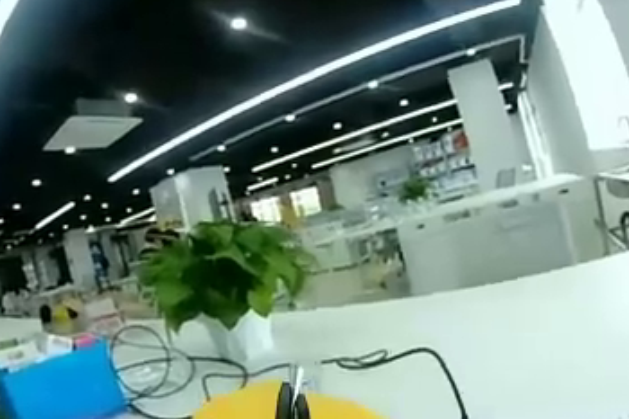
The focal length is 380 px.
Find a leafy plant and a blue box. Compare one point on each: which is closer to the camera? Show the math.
Leafy plant: at (223, 272), depth: about 70.9 cm
Blue box: at (51, 398), depth: about 45.8 cm
Compare the depths: 45.8 < 70.9
Closer: blue box
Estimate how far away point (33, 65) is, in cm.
248.4
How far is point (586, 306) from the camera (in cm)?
50.4
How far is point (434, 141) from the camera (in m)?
4.934
